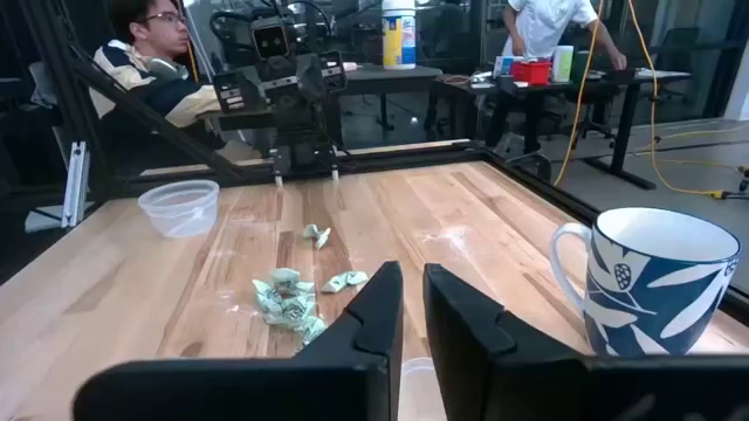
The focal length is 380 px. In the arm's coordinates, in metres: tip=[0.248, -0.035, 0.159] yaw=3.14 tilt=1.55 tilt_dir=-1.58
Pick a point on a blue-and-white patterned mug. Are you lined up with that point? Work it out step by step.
Blue-and-white patterned mug: at (644, 296)
Spot straight below the gripper: below the image
Offset right in the image ≈ 0.159 m
Offset up in the image ≈ 0.116 m
Image right, in the arm's axes = (cos(yaw), sin(yaw)) = (cos(3.14), sin(3.14)) = (-1.000, 0.002)
Image up, in the arm's axes = (-sin(yaw), cos(yaw)) = (-0.002, -1.000)
Move = offset right × image right + offset up × image up = 0.159 × (-1.000, 0.002) + 0.116 × (-0.002, -1.000) = (-0.159, -0.116) m
Target = tip + move = (0.248, -0.035) + (-0.159, -0.116) = (0.089, -0.151) m
Length of the move = √((-0.159)² + (-0.116)²) = 0.197 m
Lined up (within 0.02 m)? 0.197 ≥ 0.02, so no
